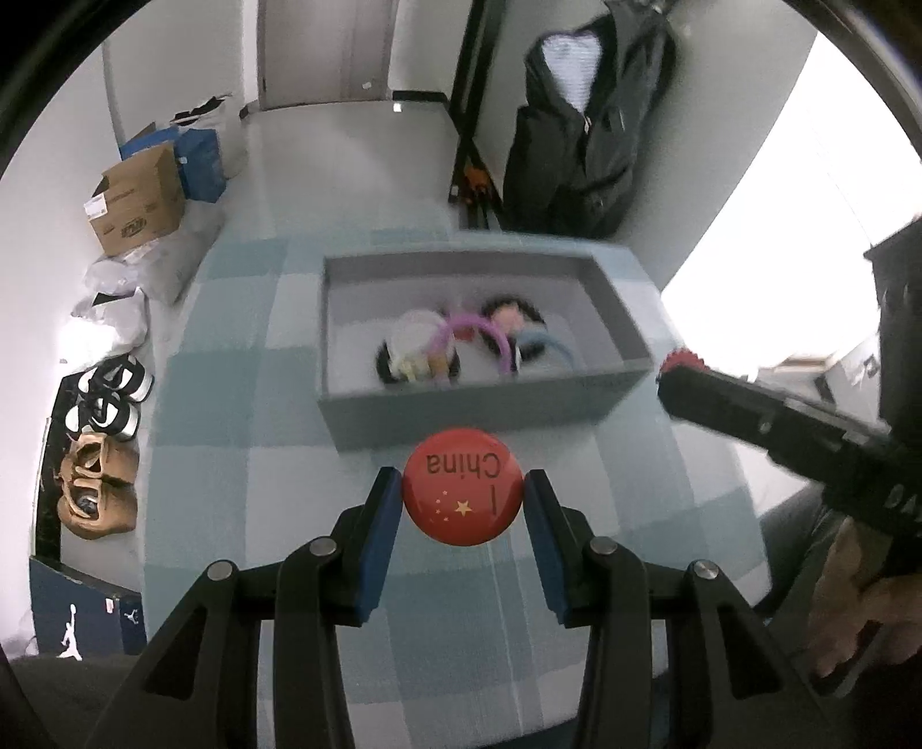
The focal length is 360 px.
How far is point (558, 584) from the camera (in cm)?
7.3
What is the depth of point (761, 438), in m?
0.08
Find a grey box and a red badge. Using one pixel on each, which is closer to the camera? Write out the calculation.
Grey box: at (366, 292), depth ≈ 21.4 cm
Red badge: at (462, 479), depth ≈ 11.7 cm
Compare the depths: 11.7 < 21.4
Answer: red badge
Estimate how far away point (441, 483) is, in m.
0.12
